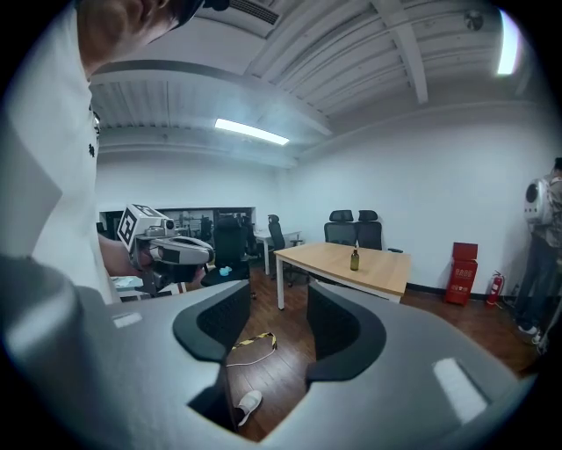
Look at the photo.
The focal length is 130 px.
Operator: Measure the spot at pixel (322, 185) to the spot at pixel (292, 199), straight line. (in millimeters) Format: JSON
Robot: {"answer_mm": 735}
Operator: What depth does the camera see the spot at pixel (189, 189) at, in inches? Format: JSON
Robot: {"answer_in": 77.9}
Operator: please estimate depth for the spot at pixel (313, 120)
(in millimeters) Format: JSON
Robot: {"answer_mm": 1370}
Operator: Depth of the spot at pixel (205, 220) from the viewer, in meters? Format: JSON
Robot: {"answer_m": 2.224}
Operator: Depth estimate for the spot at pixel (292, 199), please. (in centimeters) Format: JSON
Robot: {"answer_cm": 261.5}
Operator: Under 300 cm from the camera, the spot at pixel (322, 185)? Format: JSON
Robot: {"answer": true}
